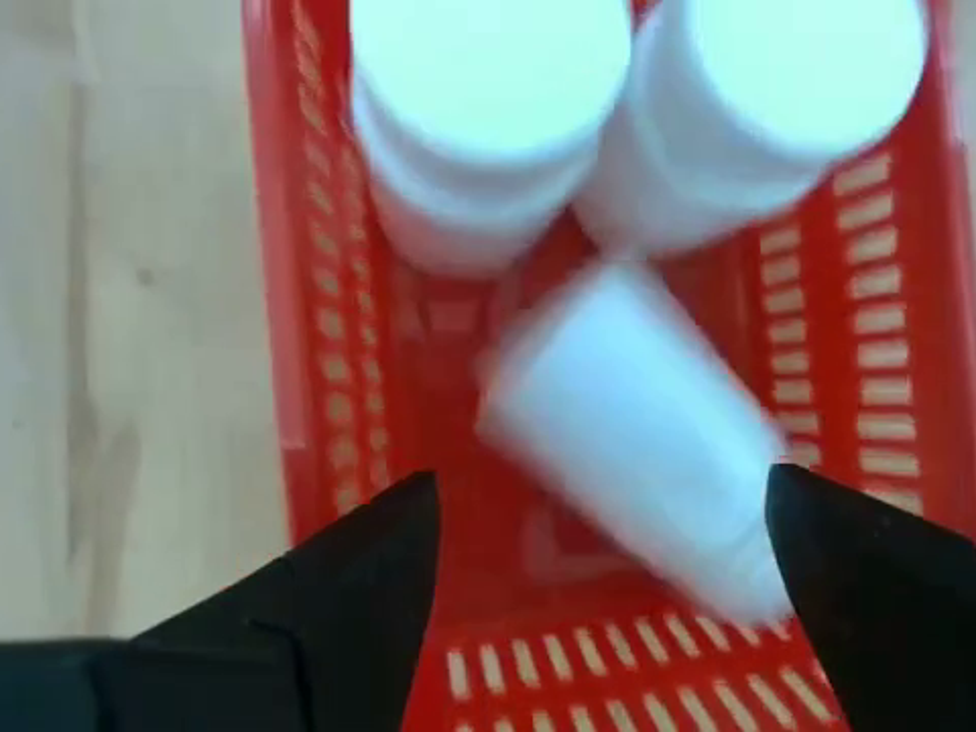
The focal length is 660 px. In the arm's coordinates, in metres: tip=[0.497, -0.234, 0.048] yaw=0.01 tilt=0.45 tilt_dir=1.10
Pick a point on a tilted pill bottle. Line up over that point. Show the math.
Tilted pill bottle: pixel (645, 458)
Going straight down, the gripper lands at: (581, 480)
Gap right in the image ≈ 0.010 m
Gap up in the image ≈ 0.004 m
Image right, in the arm's axes = (cos(yaw), sin(yaw)) = (cos(0.01), sin(0.01)) = (1.000, 0.010)
Image up, in the arm's axes = (-sin(yaw), cos(yaw)) = (-0.010, 1.000)
Move = gap right × image right + gap up × image up = 0.010 × (1.000, 0.010) + 0.004 × (-0.010, 1.000) = (0.010, 0.004) m
Goal = tip + move = (0.497, -0.234) + (0.010, 0.004) = (0.507, -0.230) m
Length of the move = √(0.010² + 0.004²) = 0.011 m
Lined up to begin with (within 0.02 m)? 0.011 < 0.02, so yes
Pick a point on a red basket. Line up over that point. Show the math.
Red basket: pixel (322, 407)
Going straight down, the gripper lands at: (581, 480)
Gap right in the image ≈ -0.044 m
Gap up in the image ≈ 0.013 m
Image right, in the arm's axes = (cos(yaw), sin(yaw)) = (cos(0.01), sin(0.01)) = (1.000, 0.010)
Image up, in the arm's axes = (-sin(yaw), cos(yaw)) = (-0.010, 1.000)
Move = gap right × image right + gap up × image up = -0.044 × (1.000, 0.010) + 0.013 × (-0.010, 1.000) = (-0.044, 0.013) m
Goal = tip + move = (0.497, -0.234) + (-0.044, 0.013) = (0.453, -0.221) m
Length of the move = √((-0.044)² + 0.013²) = 0.046 m
Lined up to begin with (within 0.02 m)? 0.046 ≥ 0.02, so no
